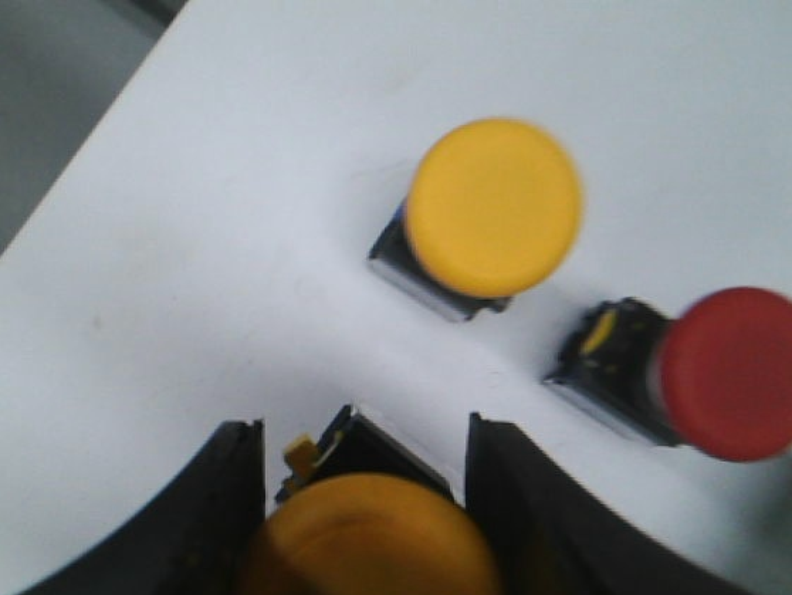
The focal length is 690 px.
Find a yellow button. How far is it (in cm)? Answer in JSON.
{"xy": [369, 568], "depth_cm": 9.7}
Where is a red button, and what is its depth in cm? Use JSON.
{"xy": [731, 372], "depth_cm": 14.7}
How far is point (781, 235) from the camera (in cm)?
22.9
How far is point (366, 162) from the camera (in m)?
0.220
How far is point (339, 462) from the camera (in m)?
0.133
